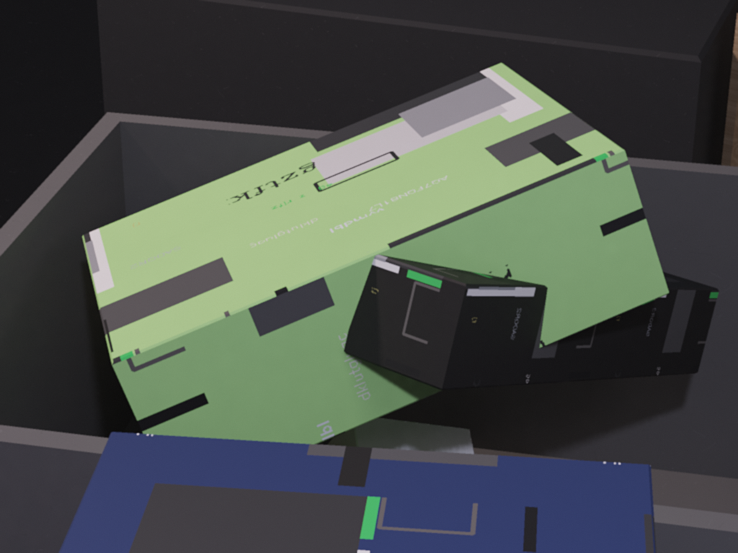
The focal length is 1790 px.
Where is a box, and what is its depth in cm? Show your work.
Location: (295, 261)
Endpoints: (116, 374), (627, 163)
Span in the image = sqrt((627 - 116)**2 + (374 - 163)**2) = 553 px
Real span ~ 20.2 cm
Depth = focal length * real span / span in the image = 1790 * 20.2 / 553 = 65.4 cm
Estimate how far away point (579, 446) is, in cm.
92.0
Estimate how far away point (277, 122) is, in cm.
166.7
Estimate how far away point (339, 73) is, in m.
1.62
